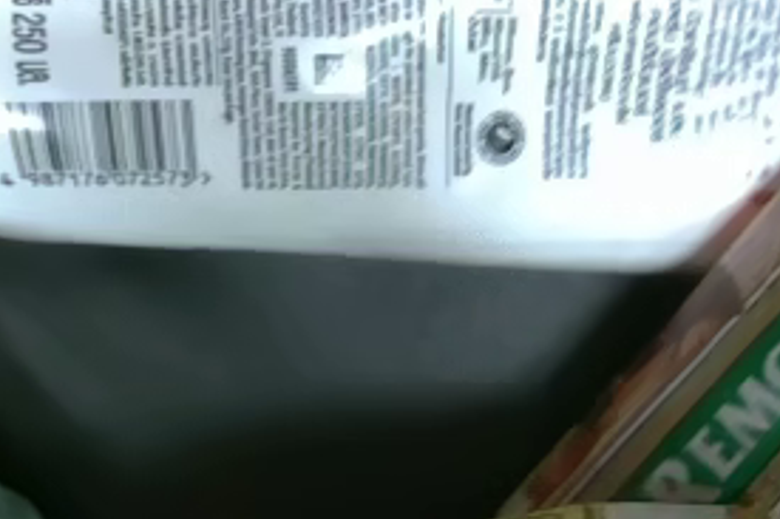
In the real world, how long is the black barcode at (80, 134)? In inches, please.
1.0 in
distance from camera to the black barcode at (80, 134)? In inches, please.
5.2 in
